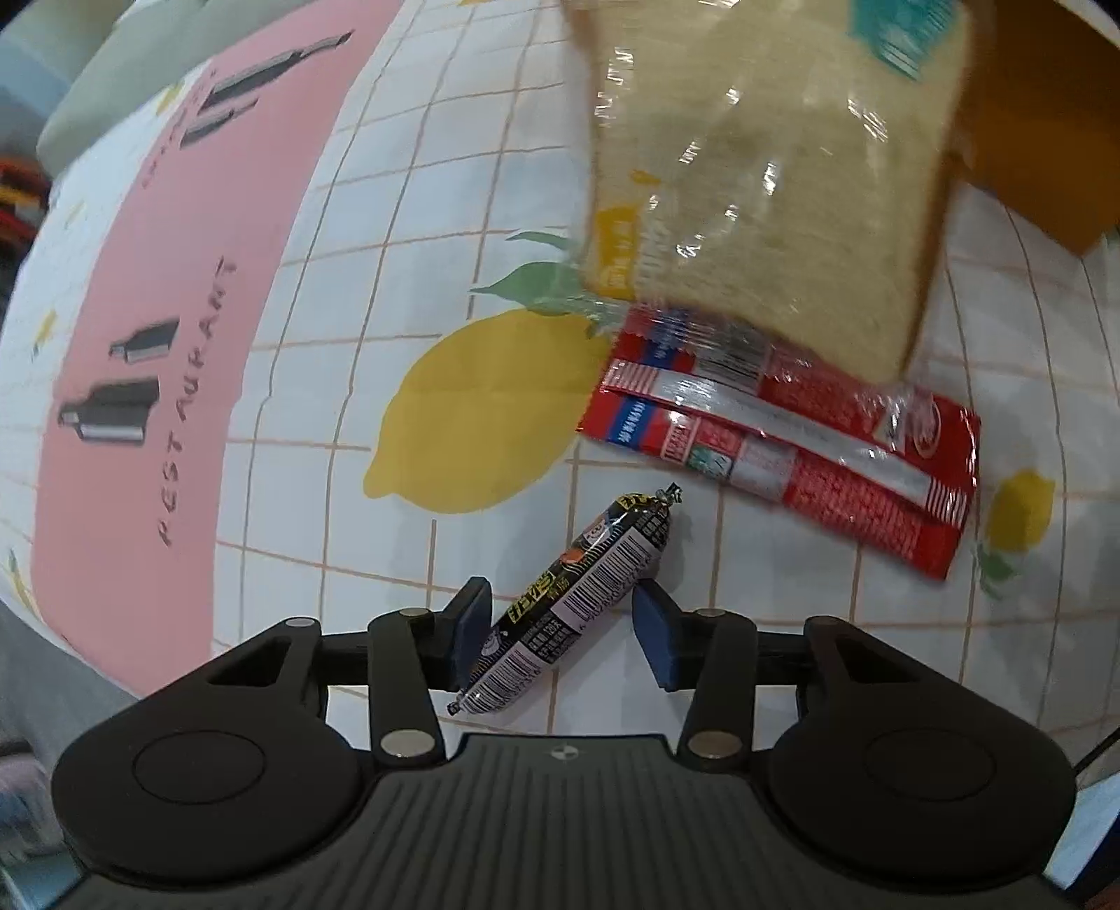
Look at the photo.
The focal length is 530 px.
the small black sausage stick width (mm):
21
lens-to-red snack packet distance (mm):
152
